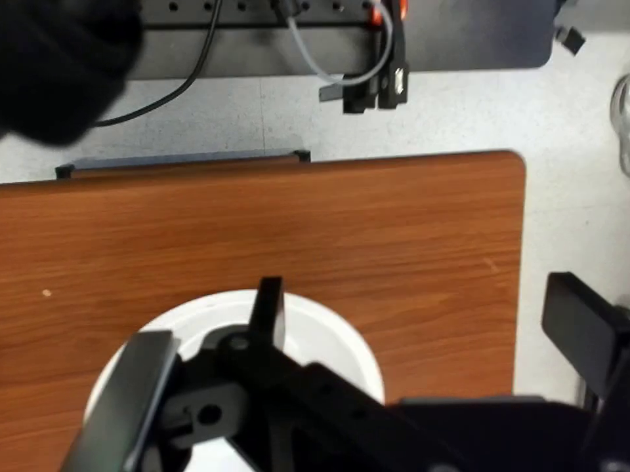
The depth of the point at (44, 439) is three hundred eighty-one millimetres.
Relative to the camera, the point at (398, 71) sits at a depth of three hundred eighty-one millimetres.
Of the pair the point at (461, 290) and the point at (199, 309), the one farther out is the point at (461, 290).
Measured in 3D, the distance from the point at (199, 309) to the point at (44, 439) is one hundred eighty millimetres.
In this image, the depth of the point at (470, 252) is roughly four hundred thirty-one millimetres.
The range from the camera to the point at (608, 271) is one thousand four hundred forty-four millimetres.
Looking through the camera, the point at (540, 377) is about one thousand four hundred eighty-seven millimetres away.
